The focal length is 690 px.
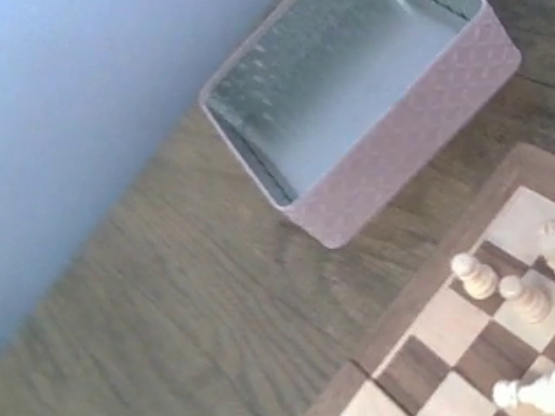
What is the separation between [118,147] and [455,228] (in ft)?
1.401

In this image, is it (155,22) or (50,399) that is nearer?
(50,399)

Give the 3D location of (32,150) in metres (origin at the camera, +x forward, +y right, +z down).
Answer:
(0.653, -0.215, -0.050)

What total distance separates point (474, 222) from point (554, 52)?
0.433ft

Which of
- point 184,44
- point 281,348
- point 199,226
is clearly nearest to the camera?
point 281,348

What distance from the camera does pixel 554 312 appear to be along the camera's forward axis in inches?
11.28

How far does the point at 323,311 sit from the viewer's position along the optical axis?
1.349 feet

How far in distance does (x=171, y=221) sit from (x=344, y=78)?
17.7cm

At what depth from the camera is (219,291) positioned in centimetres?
48.3

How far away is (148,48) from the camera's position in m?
0.672

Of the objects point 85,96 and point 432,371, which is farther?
point 85,96

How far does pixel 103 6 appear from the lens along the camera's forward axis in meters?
0.639

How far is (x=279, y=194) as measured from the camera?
44.7 centimetres

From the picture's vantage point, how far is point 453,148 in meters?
0.407

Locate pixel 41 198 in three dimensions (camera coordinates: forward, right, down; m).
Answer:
(0.672, -0.214, -0.008)

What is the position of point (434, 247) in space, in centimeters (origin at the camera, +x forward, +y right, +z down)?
(38.0, 8.8, 2.2)

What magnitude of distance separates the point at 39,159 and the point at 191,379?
299 millimetres

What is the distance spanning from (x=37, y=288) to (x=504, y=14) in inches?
19.78

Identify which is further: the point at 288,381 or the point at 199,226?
the point at 199,226

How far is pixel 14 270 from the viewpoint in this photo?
683 mm

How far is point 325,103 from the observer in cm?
51.0

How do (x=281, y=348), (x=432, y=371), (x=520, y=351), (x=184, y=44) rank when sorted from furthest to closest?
(x=184, y=44), (x=281, y=348), (x=432, y=371), (x=520, y=351)

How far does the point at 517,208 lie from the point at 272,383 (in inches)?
7.05
